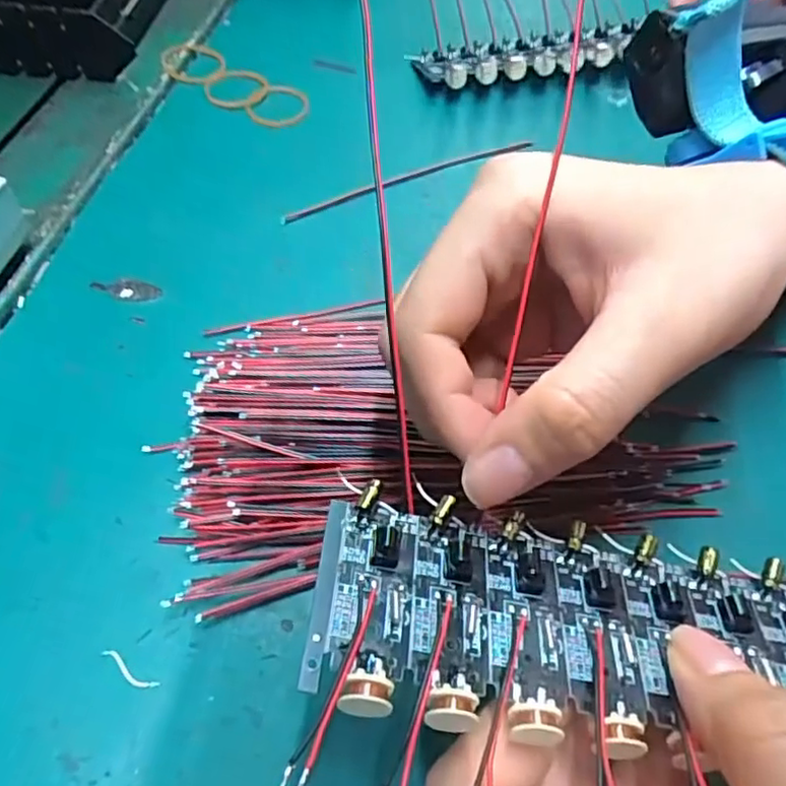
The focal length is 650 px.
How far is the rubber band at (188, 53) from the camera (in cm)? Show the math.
Endpoints: (161, 60), (226, 68)
Physical size: about 3.4 cm
Size in pixels = sqrt((226 - 161)^2 + (68 - 60)^2) = 65 px
Distance = focal length * physical size / size in pixels = 650 * 3.4 / 65 = 34.0 cm
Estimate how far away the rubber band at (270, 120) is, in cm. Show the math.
Endpoints: (245, 108), (309, 108)
Physical size: about 3.2 cm
Size in pixels = 309 - 245 = 64 px
Distance = focal length * physical size / size in pixels = 650 * 3.2 / 64 = 32.5 cm
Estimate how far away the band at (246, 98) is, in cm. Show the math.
Endpoints: (203, 89), (268, 91)
Physical size: about 3.3 cm
Size in pixels = sqrt((268 - 203)^2 + (91 - 89)^2) = 65 px
Distance = focal length * physical size / size in pixels = 650 * 3.3 / 65 = 33.0 cm
